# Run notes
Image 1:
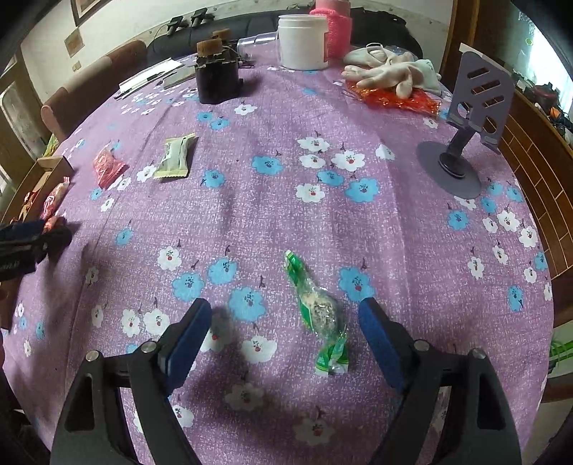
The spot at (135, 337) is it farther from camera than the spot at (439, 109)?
nope
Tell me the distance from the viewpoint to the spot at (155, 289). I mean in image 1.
Estimated at 12.8 centimetres.
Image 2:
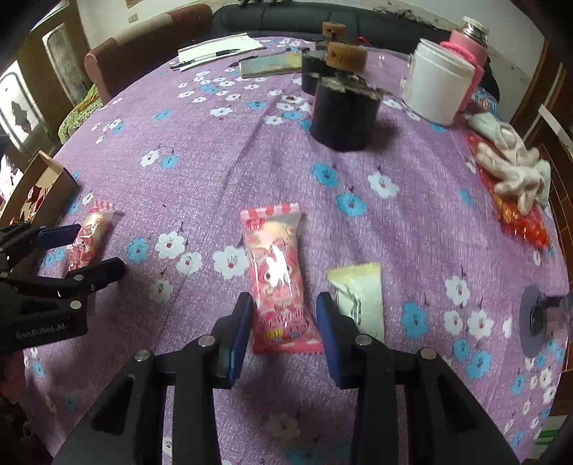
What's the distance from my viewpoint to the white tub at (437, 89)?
Estimated at 17.2 centimetres.
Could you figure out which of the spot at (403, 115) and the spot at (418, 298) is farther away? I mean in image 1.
The spot at (403, 115), I'd say.
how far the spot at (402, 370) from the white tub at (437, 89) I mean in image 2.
Roughly 29.4 centimetres.
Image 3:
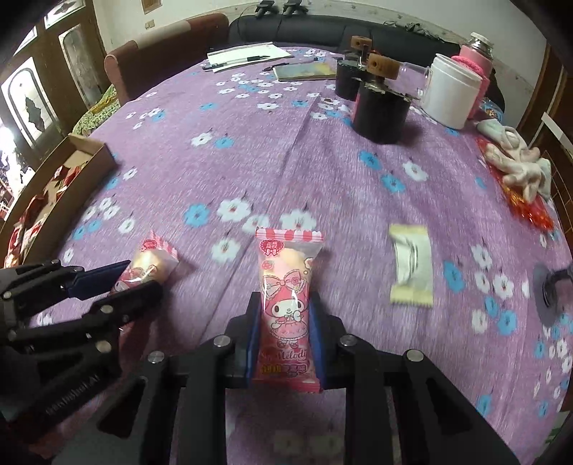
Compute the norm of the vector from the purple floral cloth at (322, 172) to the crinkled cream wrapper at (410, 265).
It comes to 10.6 centimetres.
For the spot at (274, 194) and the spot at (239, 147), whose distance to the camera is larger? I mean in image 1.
It would be the spot at (239, 147).
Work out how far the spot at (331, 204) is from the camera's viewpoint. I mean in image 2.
Maybe 15.6 centimetres.
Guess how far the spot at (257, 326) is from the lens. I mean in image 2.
I'd say 10.6 centimetres.
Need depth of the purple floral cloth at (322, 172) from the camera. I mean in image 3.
18.1 centimetres from the camera.
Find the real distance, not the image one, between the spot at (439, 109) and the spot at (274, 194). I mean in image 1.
About 26.4 centimetres apart.
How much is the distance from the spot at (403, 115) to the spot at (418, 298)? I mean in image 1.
Around 21.4 centimetres.
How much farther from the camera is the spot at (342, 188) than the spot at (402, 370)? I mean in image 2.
It's 10.1 centimetres deeper.
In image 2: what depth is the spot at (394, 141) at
Close to 18.0 centimetres.
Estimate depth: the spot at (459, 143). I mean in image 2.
That's 20.0 centimetres.
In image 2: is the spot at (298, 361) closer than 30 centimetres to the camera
yep
